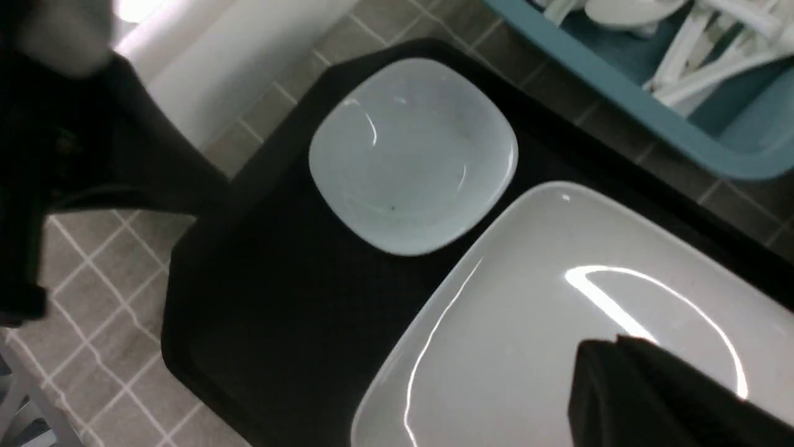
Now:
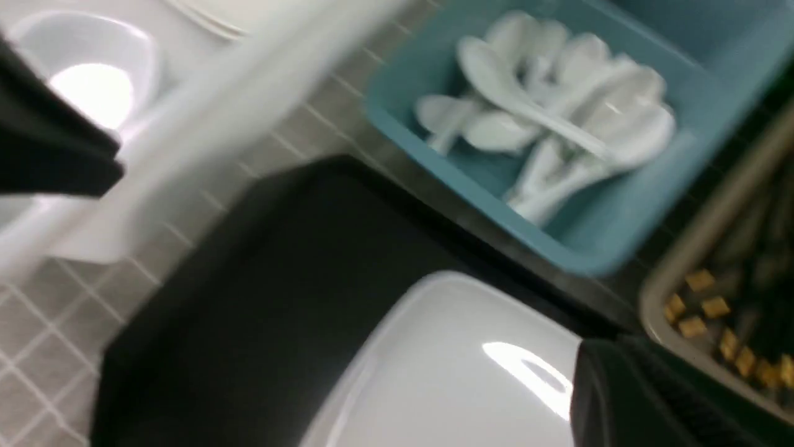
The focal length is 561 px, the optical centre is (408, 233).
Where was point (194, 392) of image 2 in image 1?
[265, 299]
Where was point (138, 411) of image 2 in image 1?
[210, 314]
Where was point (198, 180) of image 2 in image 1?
[271, 69]
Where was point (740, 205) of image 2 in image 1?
out of view
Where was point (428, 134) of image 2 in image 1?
[537, 5]
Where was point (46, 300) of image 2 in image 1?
hidden
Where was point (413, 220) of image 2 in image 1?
[512, 116]
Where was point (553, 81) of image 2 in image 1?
out of view
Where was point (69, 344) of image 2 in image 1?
[142, 243]
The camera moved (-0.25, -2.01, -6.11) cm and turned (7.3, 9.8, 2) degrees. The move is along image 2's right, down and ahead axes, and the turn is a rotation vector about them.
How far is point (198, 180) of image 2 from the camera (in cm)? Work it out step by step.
In image 1: (271, 69)
Lens distortion: small
Corrected for the turn = (271, 69) rotated by (-7.3, -9.8, -2) degrees = (165, 144)
Disparity in y = 144 - 180 = -36 px
Pixels from centre = 144 - 233 = -89 px
Depth = (focal length * move down - pixels from centre * move ahead) / disparity = (561 * (-2.01) - (-89) * (-6.11)) / (-36) = (-1127.61 - 543.79) / (-36) = -1671.4 / (-36) = 46.4 cm
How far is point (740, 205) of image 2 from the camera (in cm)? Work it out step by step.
In image 1: out of view, so can't triangulate
Depth: about 46.1 cm
